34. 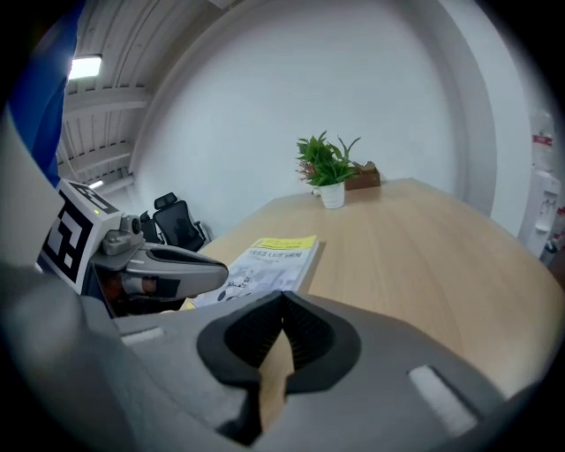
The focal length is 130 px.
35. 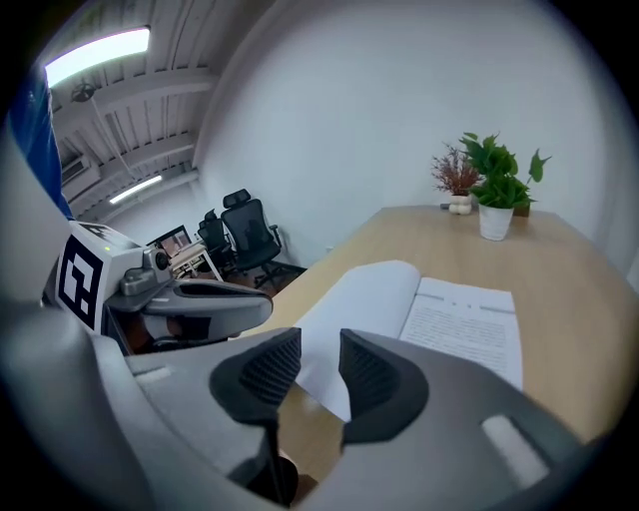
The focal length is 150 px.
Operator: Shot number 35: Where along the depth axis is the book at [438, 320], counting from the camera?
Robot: Around 174 millimetres.
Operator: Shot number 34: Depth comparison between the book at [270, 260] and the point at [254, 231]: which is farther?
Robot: The point at [254, 231].
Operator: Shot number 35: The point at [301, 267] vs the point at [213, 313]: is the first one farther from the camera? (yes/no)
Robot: Yes.
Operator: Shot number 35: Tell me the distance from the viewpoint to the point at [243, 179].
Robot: Around 1748 millimetres.
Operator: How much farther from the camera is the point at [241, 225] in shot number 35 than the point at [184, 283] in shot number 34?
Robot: 1614 millimetres.
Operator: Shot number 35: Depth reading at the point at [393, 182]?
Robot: Around 772 millimetres.
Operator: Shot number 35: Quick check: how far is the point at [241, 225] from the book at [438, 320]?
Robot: Around 1963 millimetres.
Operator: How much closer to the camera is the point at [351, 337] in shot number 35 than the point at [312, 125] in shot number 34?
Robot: 648 millimetres.
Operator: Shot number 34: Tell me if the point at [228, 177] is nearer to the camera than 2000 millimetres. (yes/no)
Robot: Yes.
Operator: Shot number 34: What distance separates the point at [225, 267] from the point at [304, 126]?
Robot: Around 950 millimetres.
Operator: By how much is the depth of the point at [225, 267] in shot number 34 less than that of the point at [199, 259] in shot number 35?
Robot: 2530 millimetres.
